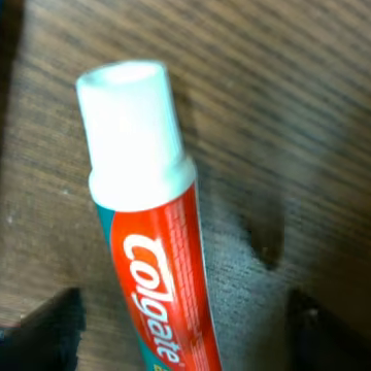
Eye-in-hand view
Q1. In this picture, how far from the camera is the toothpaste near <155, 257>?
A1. 6.8 cm

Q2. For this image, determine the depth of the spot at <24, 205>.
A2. 8.5 cm

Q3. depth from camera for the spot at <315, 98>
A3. 7.7 cm

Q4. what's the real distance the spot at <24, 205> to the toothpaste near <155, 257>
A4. 4.0 cm

